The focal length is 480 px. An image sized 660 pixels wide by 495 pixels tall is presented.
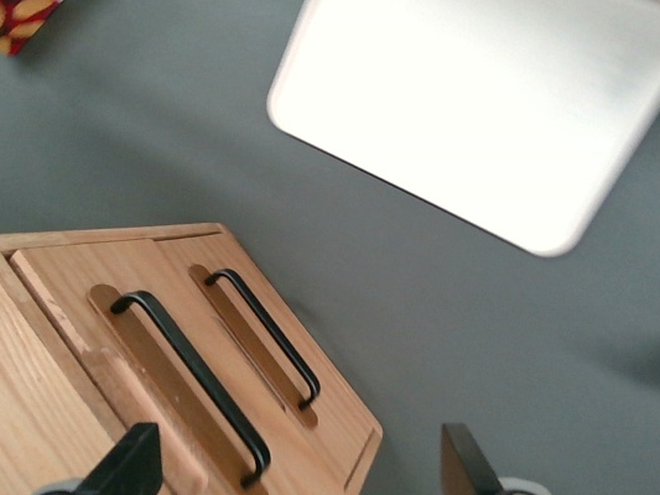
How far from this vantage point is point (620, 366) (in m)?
0.506

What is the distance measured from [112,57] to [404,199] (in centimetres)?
44.1

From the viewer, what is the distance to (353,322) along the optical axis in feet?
1.939

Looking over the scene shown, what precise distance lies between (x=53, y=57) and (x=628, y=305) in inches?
31.35

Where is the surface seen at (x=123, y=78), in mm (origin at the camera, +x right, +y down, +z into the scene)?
(-279, -228, 647)

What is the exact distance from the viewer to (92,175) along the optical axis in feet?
2.229

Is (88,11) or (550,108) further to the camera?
(88,11)

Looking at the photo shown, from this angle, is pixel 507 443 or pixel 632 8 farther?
pixel 507 443

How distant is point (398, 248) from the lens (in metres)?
0.565

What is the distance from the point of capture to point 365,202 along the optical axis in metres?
0.570

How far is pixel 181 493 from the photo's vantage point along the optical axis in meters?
0.300

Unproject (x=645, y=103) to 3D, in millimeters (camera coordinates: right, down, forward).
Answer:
(313, -143, 478)

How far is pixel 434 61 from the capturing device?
0.531m

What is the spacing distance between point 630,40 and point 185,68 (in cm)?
50.4

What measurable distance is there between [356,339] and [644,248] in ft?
1.079

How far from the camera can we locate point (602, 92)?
488 mm

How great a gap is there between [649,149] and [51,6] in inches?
29.91

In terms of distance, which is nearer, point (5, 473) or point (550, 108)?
point (5, 473)

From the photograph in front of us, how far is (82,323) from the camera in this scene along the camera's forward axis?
32.3cm

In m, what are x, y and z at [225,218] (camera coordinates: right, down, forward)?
(-0.136, -0.038, 0.626)

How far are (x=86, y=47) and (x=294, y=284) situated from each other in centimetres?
43.5

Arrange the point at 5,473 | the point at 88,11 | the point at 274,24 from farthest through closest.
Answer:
the point at 88,11
the point at 274,24
the point at 5,473

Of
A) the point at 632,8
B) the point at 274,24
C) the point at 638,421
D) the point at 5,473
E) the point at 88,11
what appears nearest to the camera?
the point at 5,473
